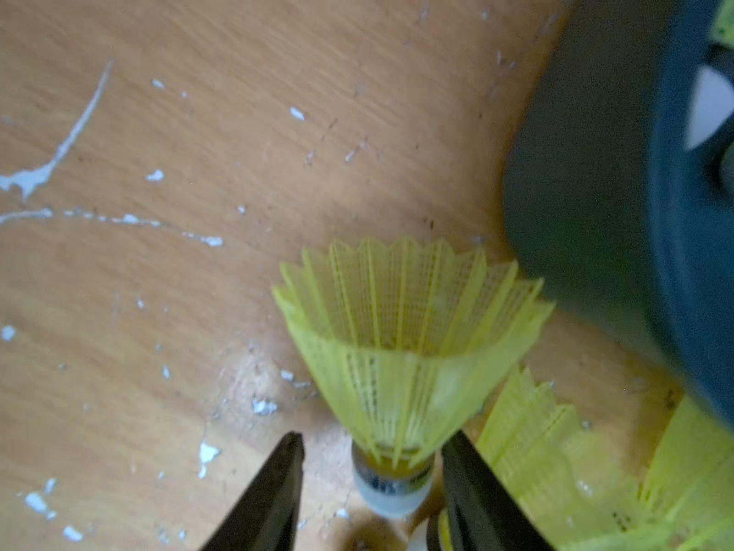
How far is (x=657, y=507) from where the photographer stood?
126mm

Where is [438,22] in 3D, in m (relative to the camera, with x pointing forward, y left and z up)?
(0.099, -0.023, 0.076)

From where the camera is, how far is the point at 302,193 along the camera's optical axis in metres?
0.10

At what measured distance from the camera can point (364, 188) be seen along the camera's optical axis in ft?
0.34

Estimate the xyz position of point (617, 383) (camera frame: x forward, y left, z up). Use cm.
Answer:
(12.0, -9.6, -3.9)

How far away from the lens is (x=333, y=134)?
0.10 m

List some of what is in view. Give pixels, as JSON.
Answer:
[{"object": "shuttlecock", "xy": [401, 362]}]

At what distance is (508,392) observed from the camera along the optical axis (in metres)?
0.12

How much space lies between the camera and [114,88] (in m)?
0.09

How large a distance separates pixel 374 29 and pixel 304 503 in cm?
15.3

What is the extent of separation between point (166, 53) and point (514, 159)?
11.3cm

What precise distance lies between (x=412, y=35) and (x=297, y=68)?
3.8 centimetres

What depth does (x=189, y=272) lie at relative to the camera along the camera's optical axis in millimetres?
100

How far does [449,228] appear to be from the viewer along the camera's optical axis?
10.7 cm

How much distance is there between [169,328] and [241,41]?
0.289ft
